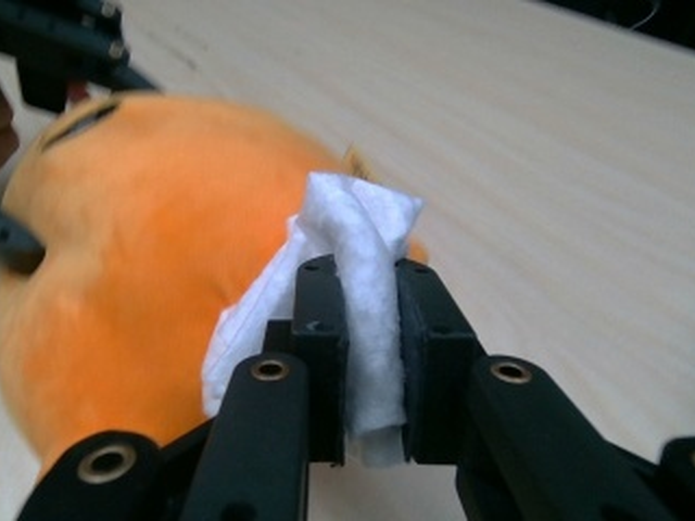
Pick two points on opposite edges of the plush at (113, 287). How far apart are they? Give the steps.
Real span ≈ 11.2 cm
Edges: (25, 432), (227, 103)
Span in the image = sqrt((227 - 25)^2 + (432 - 103)^2) = 386 px
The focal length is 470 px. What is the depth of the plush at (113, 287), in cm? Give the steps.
Depth = focal length * real span / span in the image = 470 * 11.2 / 386 = 13.6 cm
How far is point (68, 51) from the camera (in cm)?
17.9
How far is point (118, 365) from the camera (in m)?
0.105
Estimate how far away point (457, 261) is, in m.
0.227
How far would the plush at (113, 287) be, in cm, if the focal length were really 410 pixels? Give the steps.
Depth = focal length * real span / span in the image = 410 * 11.2 / 386 = 11.9 cm
